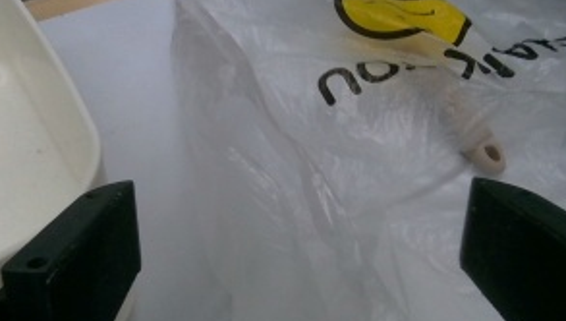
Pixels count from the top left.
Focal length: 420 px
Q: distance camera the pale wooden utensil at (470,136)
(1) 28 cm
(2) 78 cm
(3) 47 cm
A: (1)
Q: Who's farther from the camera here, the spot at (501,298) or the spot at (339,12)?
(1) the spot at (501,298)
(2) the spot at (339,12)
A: (2)
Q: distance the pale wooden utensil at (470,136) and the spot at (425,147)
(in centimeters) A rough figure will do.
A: 3 cm
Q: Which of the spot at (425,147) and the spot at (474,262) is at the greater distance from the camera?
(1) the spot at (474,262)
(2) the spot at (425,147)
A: (2)
